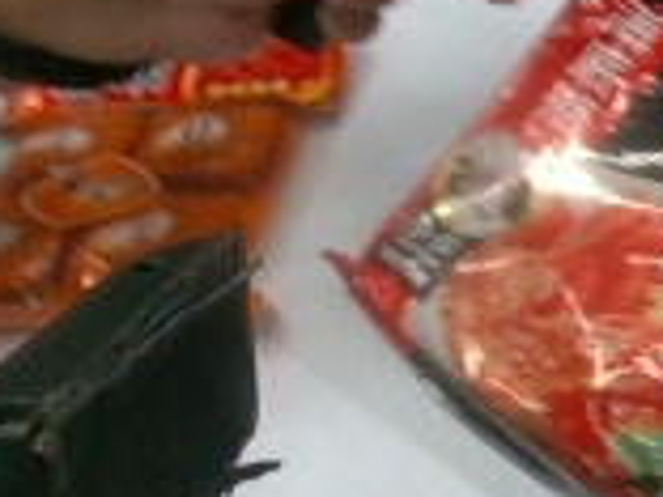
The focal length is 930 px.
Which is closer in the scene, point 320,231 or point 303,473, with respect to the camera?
point 303,473

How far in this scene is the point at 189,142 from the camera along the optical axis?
1.509 feet

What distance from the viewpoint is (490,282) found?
31.4cm

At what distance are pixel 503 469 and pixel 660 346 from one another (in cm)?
6.7

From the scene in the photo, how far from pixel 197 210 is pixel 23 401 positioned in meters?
0.353

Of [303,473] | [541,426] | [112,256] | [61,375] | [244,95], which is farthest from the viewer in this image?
[244,95]

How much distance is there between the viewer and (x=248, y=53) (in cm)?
35.1

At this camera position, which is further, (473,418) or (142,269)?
(473,418)

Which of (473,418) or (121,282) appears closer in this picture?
(121,282)

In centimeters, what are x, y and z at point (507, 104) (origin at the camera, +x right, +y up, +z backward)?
(6.6, 5.4, -34.2)

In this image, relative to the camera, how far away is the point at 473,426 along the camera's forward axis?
0.315 m

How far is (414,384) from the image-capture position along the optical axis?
33.7 centimetres

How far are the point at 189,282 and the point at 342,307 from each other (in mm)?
291

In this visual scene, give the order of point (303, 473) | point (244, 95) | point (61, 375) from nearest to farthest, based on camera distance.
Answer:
point (61, 375) < point (303, 473) < point (244, 95)

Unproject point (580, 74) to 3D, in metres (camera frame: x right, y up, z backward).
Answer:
(0.091, 0.064, -0.328)

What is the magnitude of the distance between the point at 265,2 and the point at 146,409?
269 millimetres

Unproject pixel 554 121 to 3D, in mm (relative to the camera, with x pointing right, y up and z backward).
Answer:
(81, 46, -326)

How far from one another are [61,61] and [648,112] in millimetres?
195

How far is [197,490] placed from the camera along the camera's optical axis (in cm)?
8.8

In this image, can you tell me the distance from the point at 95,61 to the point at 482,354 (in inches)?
6.30

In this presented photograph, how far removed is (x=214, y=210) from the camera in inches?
16.66

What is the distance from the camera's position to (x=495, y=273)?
0.314m

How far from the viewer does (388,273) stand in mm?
341
